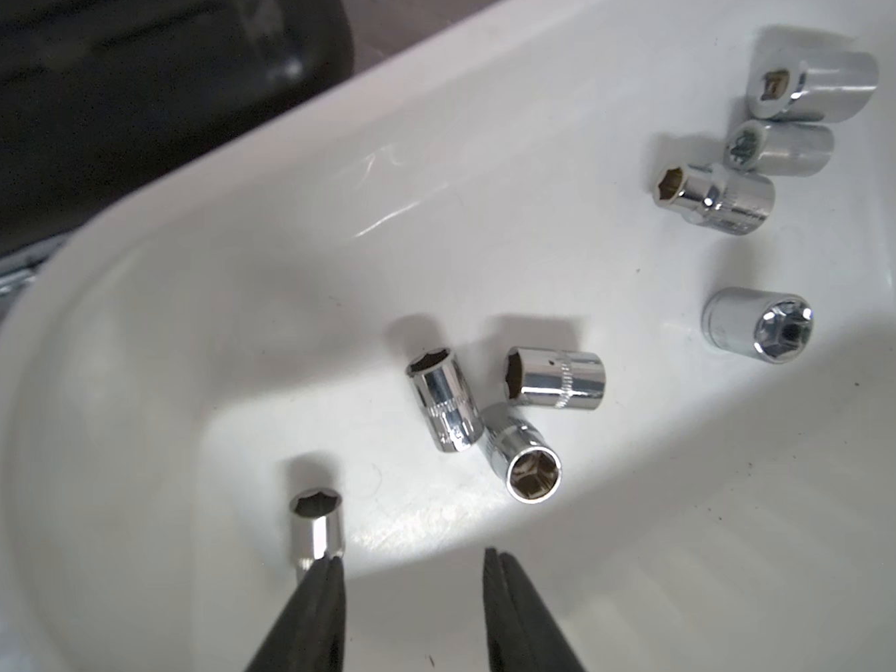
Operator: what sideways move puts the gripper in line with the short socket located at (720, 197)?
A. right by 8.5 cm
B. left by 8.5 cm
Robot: A.
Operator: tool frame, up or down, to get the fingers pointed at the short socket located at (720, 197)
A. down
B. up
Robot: B.
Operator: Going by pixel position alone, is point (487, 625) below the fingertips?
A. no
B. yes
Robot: B.
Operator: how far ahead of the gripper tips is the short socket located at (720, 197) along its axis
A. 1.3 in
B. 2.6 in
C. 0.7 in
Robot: B.
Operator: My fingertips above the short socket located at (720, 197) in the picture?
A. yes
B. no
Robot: B.
